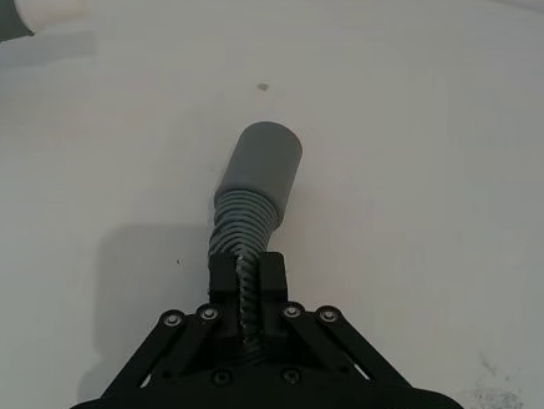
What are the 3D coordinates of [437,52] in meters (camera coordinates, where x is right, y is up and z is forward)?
(0.108, 0.100, 0.332)

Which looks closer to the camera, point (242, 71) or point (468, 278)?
point (468, 278)

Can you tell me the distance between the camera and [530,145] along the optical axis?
0.29 metres

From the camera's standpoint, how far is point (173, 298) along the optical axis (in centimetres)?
21.0

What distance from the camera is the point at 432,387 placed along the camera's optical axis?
20.5cm

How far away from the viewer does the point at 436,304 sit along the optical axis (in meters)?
0.23

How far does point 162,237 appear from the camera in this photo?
0.23m

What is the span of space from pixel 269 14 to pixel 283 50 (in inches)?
1.59

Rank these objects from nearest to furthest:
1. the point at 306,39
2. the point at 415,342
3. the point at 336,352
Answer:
the point at 336,352
the point at 415,342
the point at 306,39

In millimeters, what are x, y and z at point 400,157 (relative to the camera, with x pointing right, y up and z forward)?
(69, 25, 273)

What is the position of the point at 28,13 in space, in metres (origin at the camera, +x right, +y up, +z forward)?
(-0.114, 0.090, 0.219)

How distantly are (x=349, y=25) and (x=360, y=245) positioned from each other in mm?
174

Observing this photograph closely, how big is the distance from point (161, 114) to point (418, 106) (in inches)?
5.98

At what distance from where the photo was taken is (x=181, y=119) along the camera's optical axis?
27.0 centimetres

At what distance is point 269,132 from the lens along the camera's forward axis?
224 mm

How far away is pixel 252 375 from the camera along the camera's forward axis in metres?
0.12

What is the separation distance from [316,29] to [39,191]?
0.21 metres

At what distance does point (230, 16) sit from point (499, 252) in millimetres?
221

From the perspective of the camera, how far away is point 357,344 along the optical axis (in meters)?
0.14

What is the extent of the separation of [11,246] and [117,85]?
0.11m

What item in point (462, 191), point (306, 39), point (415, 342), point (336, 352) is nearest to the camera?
point (336, 352)

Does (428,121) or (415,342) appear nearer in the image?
(415,342)
